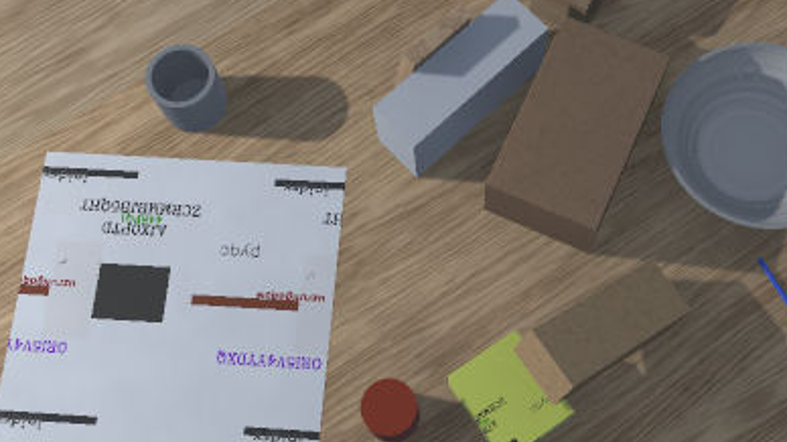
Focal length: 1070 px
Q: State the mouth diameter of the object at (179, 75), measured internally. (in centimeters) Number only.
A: 3.9
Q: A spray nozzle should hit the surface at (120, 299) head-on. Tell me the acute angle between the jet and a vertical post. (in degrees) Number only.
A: 0
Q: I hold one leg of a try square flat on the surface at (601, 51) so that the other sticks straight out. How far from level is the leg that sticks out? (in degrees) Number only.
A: 90
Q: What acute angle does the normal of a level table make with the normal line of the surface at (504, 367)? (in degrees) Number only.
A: 0
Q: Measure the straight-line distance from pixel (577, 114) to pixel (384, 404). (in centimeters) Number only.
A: 21.9
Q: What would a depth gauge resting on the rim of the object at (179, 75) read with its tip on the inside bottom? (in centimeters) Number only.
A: 4.3
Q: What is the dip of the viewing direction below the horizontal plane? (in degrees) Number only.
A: 72
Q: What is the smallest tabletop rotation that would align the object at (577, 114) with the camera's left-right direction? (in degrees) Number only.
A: 65
